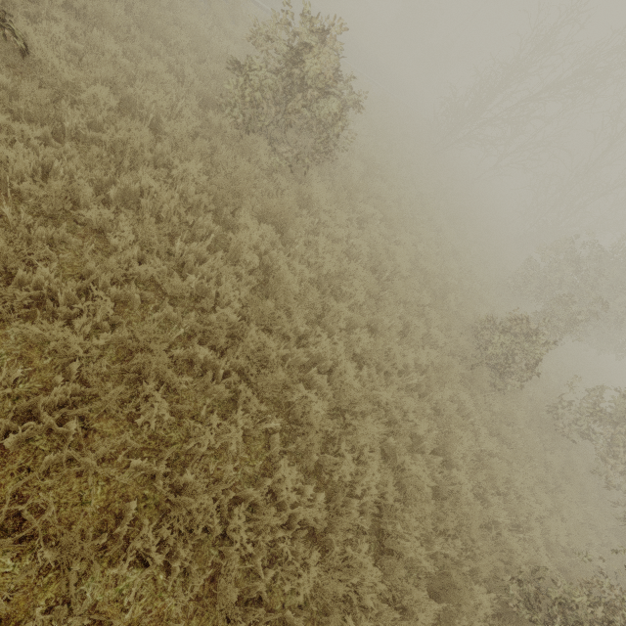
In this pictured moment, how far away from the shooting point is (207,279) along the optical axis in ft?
16.0

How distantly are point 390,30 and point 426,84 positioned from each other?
878 cm

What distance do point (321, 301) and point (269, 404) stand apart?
8.81 feet

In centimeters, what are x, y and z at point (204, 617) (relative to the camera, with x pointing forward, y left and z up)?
(305, 105, -297)

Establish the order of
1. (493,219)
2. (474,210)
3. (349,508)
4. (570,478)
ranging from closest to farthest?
(349,508), (570,478), (474,210), (493,219)

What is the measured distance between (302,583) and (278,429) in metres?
1.71

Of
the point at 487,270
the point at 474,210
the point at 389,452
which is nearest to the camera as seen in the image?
the point at 389,452

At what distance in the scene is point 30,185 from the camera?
12.2ft

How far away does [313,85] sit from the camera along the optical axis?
7.07m

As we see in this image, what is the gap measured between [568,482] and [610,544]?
223 cm

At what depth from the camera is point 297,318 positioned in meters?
5.51

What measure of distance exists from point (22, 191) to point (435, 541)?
7.55m

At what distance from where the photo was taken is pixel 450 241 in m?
13.5

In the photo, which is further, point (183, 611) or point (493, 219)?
point (493, 219)

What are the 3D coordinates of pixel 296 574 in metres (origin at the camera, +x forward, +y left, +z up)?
(3.45, 0.18, -2.88)

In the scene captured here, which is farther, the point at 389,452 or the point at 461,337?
the point at 461,337

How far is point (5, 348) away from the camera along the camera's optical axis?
3121 millimetres

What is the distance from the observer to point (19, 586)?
247 cm

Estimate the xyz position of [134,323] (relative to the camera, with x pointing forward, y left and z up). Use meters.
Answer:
(4.02, 2.29, -0.13)

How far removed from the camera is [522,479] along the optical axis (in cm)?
715

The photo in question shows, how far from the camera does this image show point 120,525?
9.79 ft

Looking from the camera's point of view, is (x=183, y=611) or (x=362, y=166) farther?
(x=362, y=166)
